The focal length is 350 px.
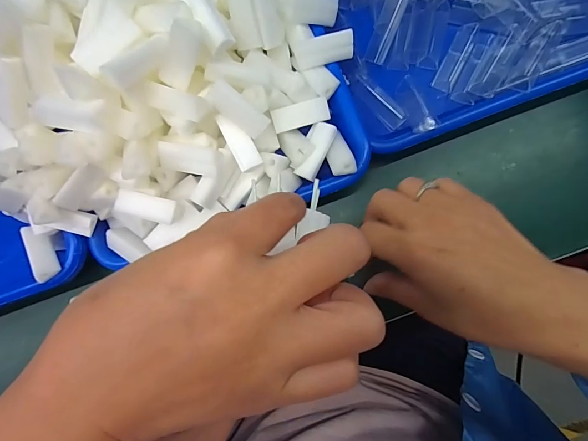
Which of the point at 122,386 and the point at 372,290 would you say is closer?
the point at 122,386

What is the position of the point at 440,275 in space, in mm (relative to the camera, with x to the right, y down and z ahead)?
(81, 30, 195)

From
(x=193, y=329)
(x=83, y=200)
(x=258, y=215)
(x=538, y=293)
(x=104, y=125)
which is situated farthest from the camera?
(x=83, y=200)

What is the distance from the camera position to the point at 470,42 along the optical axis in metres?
0.295

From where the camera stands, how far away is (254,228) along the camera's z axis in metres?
0.126

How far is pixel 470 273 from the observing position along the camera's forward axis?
18.8 centimetres

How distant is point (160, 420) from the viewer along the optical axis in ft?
0.387

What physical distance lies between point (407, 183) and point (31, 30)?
0.868 ft

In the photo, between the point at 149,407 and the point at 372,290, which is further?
the point at 372,290

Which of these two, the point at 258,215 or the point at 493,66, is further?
the point at 493,66

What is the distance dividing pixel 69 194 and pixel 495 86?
33.7 centimetres

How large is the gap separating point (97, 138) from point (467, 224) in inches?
9.36

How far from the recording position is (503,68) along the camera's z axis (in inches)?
11.12

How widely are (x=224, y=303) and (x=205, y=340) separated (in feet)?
0.041

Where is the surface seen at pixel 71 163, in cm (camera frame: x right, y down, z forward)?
(-14.8, -3.8, 23.5)

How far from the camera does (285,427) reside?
34.0cm

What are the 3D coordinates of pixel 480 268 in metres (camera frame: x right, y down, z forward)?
(0.099, 0.026, 0.188)

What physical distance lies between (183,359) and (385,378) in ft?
1.207

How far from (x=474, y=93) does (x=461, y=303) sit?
0.621 feet

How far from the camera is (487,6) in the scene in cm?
28.6

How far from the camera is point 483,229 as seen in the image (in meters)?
0.203

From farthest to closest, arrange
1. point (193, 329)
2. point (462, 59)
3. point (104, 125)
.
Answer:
point (462, 59) → point (104, 125) → point (193, 329)

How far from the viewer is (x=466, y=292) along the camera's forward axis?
18.8cm
